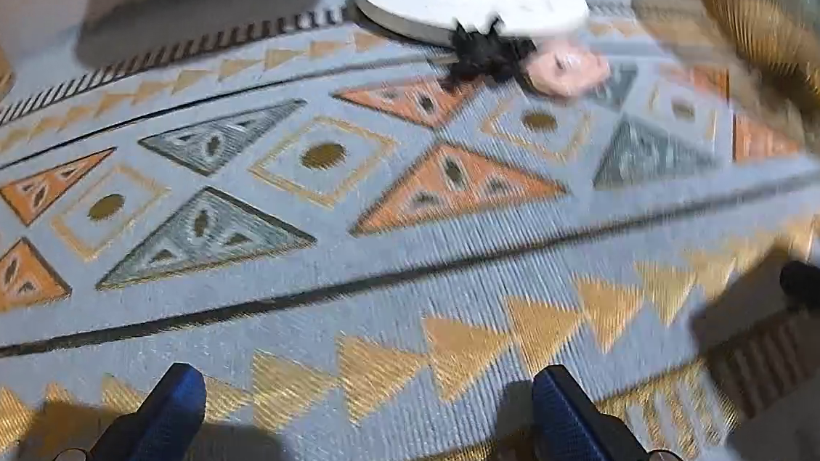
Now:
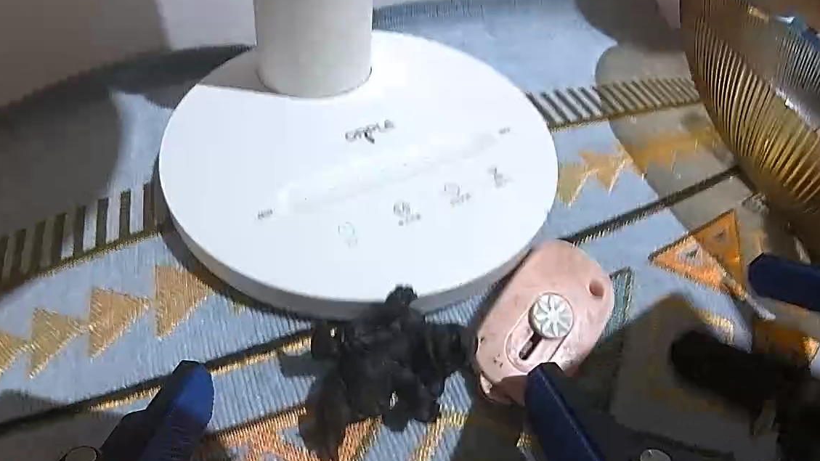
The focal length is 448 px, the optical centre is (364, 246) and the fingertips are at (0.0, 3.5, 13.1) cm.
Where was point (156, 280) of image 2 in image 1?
[354, 37]
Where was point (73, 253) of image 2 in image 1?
[294, 29]
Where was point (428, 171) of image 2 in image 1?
[513, 2]
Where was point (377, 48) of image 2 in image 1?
out of view
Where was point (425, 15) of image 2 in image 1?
out of view
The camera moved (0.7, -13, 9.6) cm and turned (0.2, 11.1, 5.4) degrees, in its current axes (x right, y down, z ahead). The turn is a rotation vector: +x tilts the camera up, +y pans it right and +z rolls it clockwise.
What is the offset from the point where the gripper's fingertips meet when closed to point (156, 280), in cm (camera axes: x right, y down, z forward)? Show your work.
Match in image 1: (354, 37)
Lens distortion: too large to triangulate
Depth ≈ 14.1 cm
Right of the camera ≈ -7.1 cm
Down from the camera ≈ 1.2 cm
From the fingertips = (right, down, depth) − fingertips = (-7.1, 1.2, 14.1) − (0.0, 3.5, 13.1) = (-7.1, -2.3, 1.0) cm
Between the fingers? no
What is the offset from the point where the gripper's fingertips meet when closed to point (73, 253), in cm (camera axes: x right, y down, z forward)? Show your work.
Match in image 1: (294, 29)
Lens distortion: too large to triangulate
Depth ≈ 14.5 cm
Right of the camera ≈ -11.1 cm
Down from the camera ≈ 0.2 cm
From the fingertips = (right, down, depth) − fingertips = (-11.1, 0.2, 14.5) − (0.0, 3.5, 13.1) = (-11.1, -3.3, 1.4) cm
Between the fingers? no
